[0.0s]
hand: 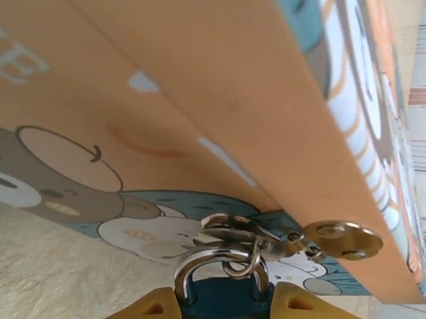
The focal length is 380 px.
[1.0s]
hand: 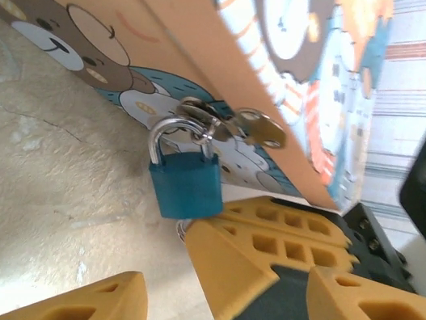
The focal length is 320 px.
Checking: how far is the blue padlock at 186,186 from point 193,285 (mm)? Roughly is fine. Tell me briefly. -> Looks like 92 millimeters.
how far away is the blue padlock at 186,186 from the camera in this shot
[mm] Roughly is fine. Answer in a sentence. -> It's about 113 millimeters away.
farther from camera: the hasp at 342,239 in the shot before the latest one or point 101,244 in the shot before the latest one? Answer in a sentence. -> It would be point 101,244 in the shot before the latest one.
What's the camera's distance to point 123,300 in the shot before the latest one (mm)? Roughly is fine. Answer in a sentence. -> I'd say 153 millimeters.
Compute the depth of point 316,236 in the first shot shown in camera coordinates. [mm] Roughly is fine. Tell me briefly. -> Maybe 63 millimeters.
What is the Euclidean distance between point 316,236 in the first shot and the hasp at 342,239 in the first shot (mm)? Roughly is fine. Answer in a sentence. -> The distance is about 4 millimeters.
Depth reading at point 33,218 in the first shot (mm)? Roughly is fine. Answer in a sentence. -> It's 121 millimeters away.
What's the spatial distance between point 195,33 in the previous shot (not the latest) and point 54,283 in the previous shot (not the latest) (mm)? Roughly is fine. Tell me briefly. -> Around 122 millimeters.
